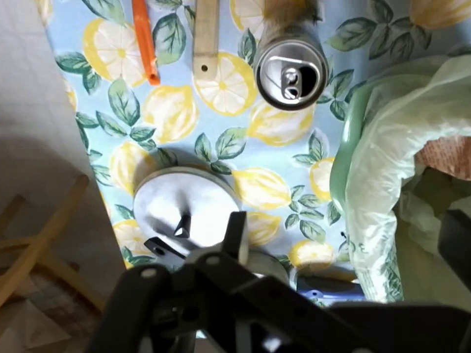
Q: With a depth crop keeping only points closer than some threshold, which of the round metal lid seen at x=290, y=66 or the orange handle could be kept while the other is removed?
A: the round metal lid
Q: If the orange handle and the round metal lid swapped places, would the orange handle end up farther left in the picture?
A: no
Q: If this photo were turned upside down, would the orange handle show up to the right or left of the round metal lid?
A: right
